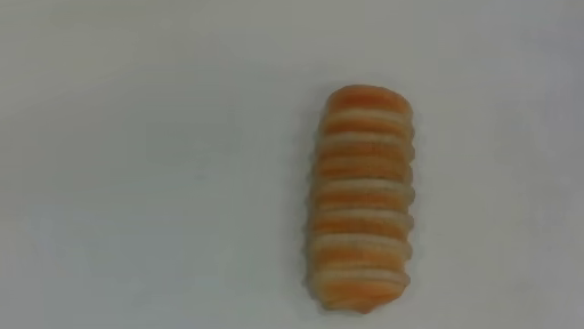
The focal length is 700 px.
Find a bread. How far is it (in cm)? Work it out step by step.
Location: (362, 198)
Endpoints: (353, 311), (369, 86)
Span in the image = sqrt((369 - 353)^2 + (311 - 86)^2) = 226 px
Real span ≈ 14.6 cm
Distance from the camera = focal length * real span / span in the image = 700 * 14.6 / 226 = 45.2 cm
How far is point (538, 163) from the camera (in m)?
0.47
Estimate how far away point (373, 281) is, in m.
0.41
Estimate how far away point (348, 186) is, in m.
0.43
